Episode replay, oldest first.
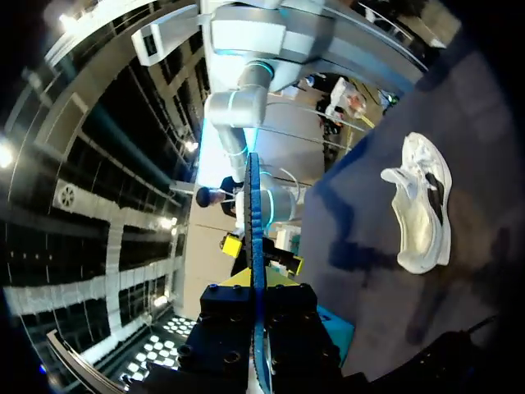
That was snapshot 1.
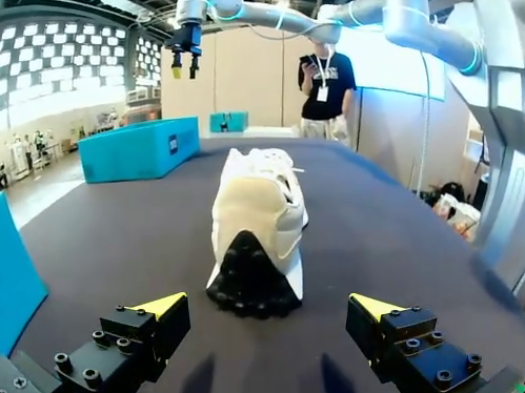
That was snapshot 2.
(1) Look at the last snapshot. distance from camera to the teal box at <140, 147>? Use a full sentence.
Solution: From the lens, the teal box at <140, 147> is about 50.4 centimeters away.
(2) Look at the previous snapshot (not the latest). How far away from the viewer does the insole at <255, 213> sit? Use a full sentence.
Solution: Relative to the camera, the insole at <255, 213> sits at a depth of 10.5 centimeters.
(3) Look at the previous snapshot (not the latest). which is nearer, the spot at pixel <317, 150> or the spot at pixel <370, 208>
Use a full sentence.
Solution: Between the spot at pixel <317, 150> and the spot at pixel <370, 208>, the one that comes first in depth is the spot at pixel <370, 208>.
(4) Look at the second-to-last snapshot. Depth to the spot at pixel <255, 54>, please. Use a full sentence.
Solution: Measured from the camera, the spot at pixel <255, 54> is 43.9 centimeters away.
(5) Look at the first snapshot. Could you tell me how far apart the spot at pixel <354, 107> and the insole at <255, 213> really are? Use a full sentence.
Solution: A straight line from the spot at pixel <354, 107> to the insole at <255, 213> would be 227.0 centimeters long.
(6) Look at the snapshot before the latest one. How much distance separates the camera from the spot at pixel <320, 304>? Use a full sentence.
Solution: The spot at pixel <320, 304> has a depth from the camera of 60.5 centimeters.
